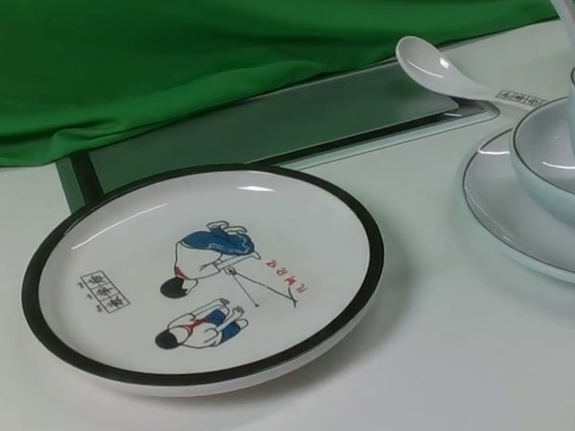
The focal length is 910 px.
1. Estimate the camera's range to the surface at (398, 306). Reply in plain English.
Seen from the camera, the surface at (398, 306) lies at a depth of 468 mm.
2. What distance separates the surface at (317, 104) from the camera? Reply in plain English.
Along the camera's viewing axis, the surface at (317, 104) is 652 mm out.
3. From the camera, how far is the surface at (347, 317)? Reply in plain English.
In camera coordinates, the surface at (347, 317) has a depth of 429 mm.
4. Tell me how much more distant the surface at (7, 18) is than the surface at (437, 270). Reply in plain English.
The depth gap between the surface at (437, 270) and the farther surface at (7, 18) is 100 mm.
5. Depth estimate for the surface at (172, 286), please. Reply in plain English.
The camera depth at the surface at (172, 286) is 485 mm.
6. Please tell me the depth of the surface at (360, 247) as seen from the camera. Reply in plain English.
The camera is separated from the surface at (360, 247) by 480 mm.
